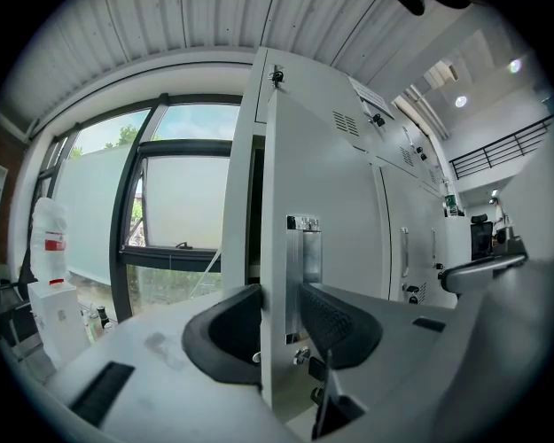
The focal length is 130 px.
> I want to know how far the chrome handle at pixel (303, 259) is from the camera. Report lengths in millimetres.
107 mm.
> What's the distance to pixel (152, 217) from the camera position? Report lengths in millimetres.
About 822 mm from the camera.
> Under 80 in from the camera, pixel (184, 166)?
yes
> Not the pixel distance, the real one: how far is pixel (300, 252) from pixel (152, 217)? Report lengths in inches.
Around 48.4 in, point to point.
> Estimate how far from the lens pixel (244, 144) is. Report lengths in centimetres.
The depth is 18.4 cm.
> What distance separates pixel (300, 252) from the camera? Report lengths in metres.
0.107 m or so.
